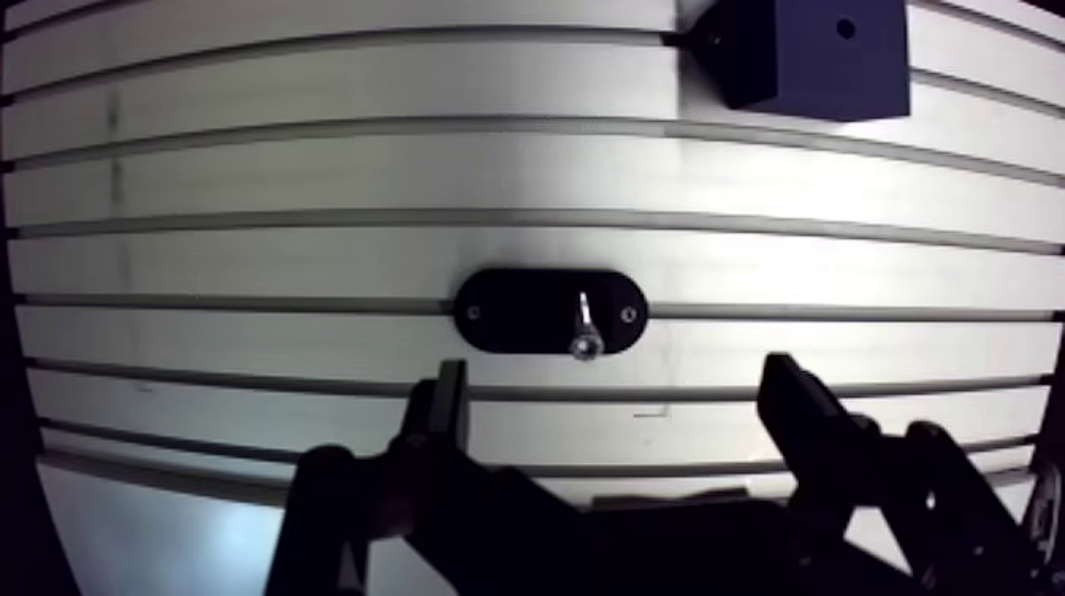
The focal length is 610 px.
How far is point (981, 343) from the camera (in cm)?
32.5
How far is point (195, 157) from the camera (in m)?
0.322
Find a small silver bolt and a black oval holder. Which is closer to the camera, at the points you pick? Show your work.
Small silver bolt: at (584, 325), depth ≈ 28.9 cm
Black oval holder: at (507, 309), depth ≈ 32.1 cm
Depths: 28.9 < 32.1
Closer: small silver bolt
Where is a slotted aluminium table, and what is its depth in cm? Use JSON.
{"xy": [238, 191], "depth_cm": 32.6}
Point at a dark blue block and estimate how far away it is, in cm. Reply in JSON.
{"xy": [815, 65], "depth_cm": 23.2}
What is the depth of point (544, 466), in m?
0.361
